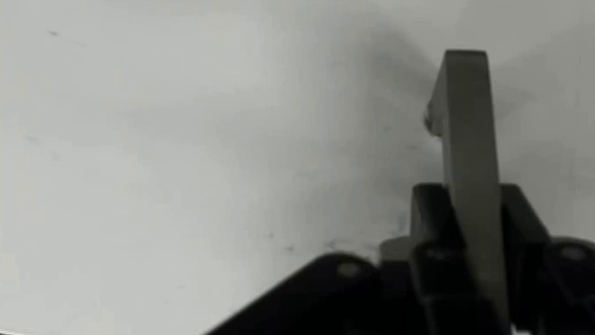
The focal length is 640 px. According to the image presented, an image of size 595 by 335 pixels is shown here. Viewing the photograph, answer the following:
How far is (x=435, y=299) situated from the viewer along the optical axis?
0.104 m

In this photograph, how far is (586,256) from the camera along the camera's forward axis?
0.402 ft

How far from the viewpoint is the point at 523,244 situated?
0.443 feet

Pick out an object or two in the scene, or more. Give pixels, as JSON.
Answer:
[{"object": "dull grey handle", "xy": [471, 126]}]

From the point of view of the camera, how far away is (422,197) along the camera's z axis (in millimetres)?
161

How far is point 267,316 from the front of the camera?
4.22 inches

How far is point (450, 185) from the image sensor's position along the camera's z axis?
16.3 cm
